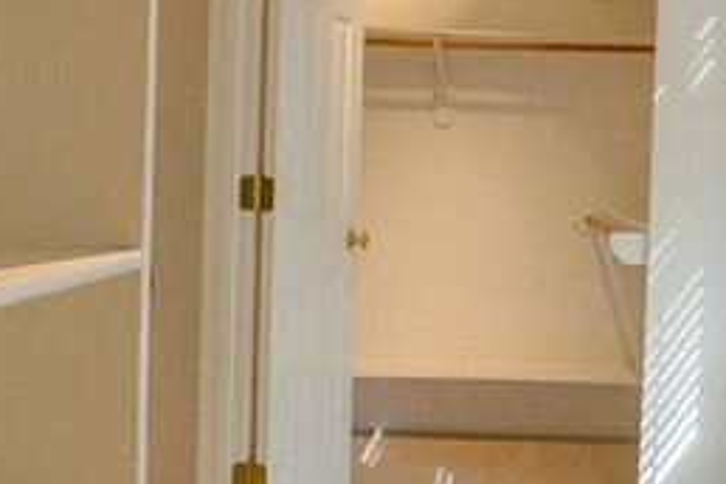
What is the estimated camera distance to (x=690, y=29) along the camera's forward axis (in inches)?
92.2

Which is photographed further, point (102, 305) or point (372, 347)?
point (372, 347)

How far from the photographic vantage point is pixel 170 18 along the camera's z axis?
2804mm

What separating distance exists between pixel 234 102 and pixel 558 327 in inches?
79.8

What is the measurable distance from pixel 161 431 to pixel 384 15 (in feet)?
6.50

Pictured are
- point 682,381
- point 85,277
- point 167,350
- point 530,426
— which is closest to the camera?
point 85,277

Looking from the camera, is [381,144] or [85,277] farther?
[381,144]

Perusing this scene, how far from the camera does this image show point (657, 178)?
2.36 metres

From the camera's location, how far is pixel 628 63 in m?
3.77

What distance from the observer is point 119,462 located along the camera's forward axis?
48.1 inches

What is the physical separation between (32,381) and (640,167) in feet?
10.1

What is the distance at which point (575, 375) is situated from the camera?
3.62 metres

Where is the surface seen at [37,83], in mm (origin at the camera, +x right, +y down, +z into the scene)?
(-391, -199, 1221)

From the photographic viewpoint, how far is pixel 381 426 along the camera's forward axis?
4013 millimetres

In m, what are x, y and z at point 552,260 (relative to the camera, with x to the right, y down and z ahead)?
(0.82, 0.08, 3.89)

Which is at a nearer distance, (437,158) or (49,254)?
(49,254)

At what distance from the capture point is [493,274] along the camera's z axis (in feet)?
12.9

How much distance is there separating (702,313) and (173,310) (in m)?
1.52

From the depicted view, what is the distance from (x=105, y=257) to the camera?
112cm

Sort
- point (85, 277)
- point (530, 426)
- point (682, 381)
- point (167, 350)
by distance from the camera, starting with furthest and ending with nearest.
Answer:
point (530, 426)
point (167, 350)
point (682, 381)
point (85, 277)

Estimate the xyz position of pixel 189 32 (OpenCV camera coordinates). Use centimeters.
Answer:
(-49, -62, 280)

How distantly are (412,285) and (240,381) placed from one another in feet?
5.44

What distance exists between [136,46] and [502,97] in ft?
9.35
